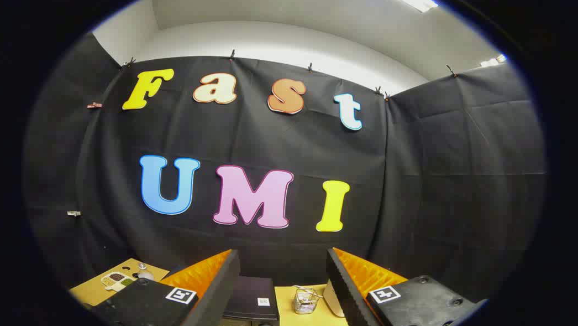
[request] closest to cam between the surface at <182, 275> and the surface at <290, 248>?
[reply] The surface at <182, 275>
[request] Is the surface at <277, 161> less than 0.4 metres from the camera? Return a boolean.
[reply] False
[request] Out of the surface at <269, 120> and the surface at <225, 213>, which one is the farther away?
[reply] The surface at <269, 120>
